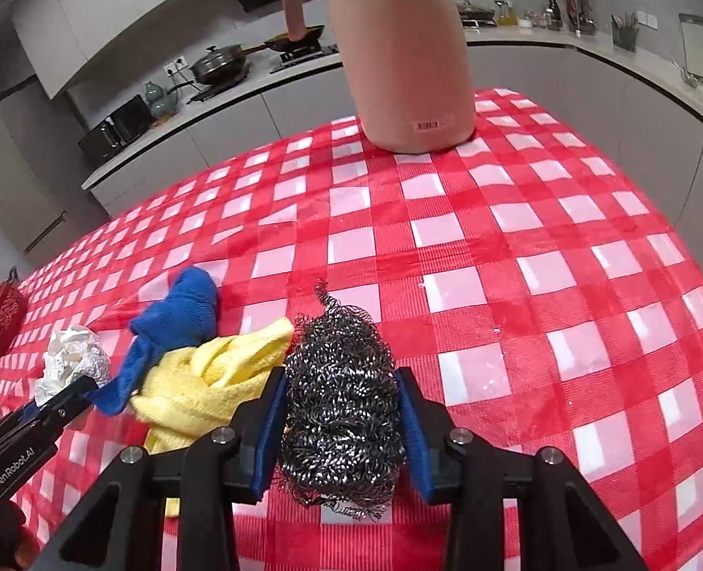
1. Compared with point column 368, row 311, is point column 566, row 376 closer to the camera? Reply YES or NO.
YES
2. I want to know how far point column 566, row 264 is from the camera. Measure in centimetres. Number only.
17.1
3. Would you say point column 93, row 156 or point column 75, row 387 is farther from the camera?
point column 93, row 156
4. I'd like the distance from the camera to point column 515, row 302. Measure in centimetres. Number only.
16.6
